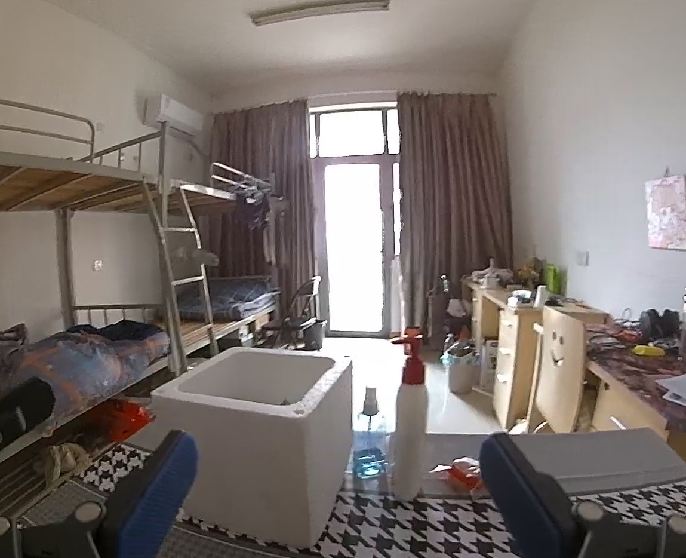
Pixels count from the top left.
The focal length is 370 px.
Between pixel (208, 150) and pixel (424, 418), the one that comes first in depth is pixel (424, 418).
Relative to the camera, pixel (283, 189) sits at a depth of 3.9 metres.
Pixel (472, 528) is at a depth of 0.3 metres.
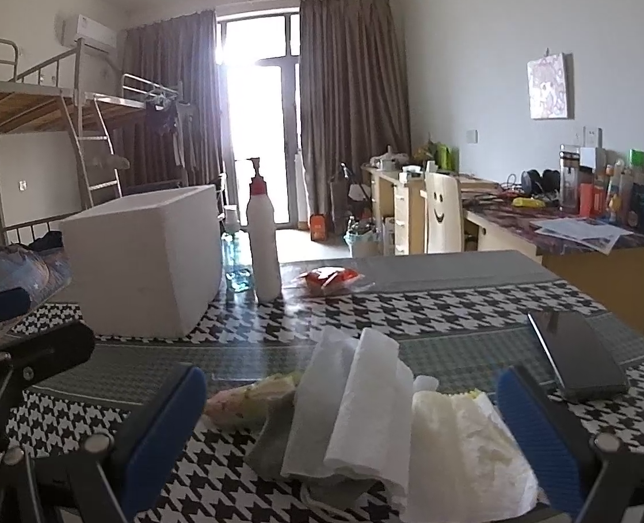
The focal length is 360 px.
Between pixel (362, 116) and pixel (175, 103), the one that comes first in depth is pixel (175, 103).
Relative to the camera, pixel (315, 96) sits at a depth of 3.6 metres.
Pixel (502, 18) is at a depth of 1.4 metres.
